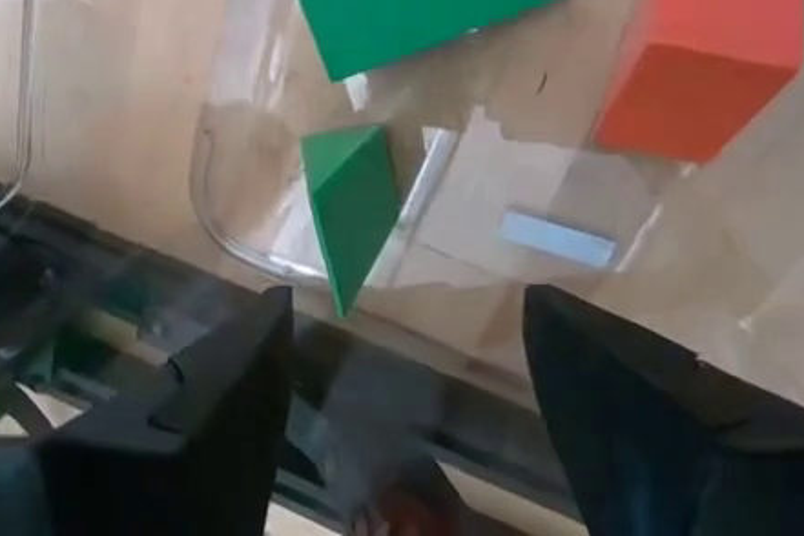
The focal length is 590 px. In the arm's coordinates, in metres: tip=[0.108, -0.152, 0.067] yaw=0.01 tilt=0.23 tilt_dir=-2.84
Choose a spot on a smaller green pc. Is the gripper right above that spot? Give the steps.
Smaller green pc: at (356, 208)
Going straight down, the gripper lands at: (439, 169)
Gap right in the image: about -0.018 m
Gap up in the image: about 0.001 m
Image right, in the arm's axes = (cos(yaw), sin(yaw)) = (cos(0.01), sin(0.01)) = (1.000, 0.010)
Image up, in the arm's axes = (-sin(yaw), cos(yaw)) = (-0.010, 1.000)
Move = gap right * image right + gap up * image up = -0.018 * (1.000, 0.010) + 0.001 * (-0.010, 1.000) = (-0.018, 0.001) m
New position = tip + move = (0.108, -0.152) + (-0.018, 0.001) = (0.090, -0.151) m
Length of the move = sqrt((-0.018)^2 + 0.001^2) = 0.018 m
Lined up (within 0.02 m)? 0.018 < 0.02, so yes
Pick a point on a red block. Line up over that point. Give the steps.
Red block: at (704, 30)
Going straight down, the gripper lands at: (439, 169)
Gap right in the image: about 0.055 m
Gap up in the image: about 0.046 m
Image right, in the arm's axes = (cos(yaw), sin(yaw)) = (cos(0.01), sin(0.01)) = (1.000, 0.010)
Image up, in the arm's axes = (-sin(yaw), cos(yaw)) = (-0.010, 1.000)
Move = gap right * image right + gap up * image up = 0.055 * (1.000, 0.010) + 0.046 * (-0.010, 1.000) = (0.055, 0.047) m
New position = tip + move = (0.108, -0.152) + (0.055, 0.047) = (0.163, -0.105) m
Length of the move = sqrt(0.055^2 + 0.047^2) = 0.072 m
Lined up to begin with (within 0.02 m)? 0.072 >= 0.02, so no
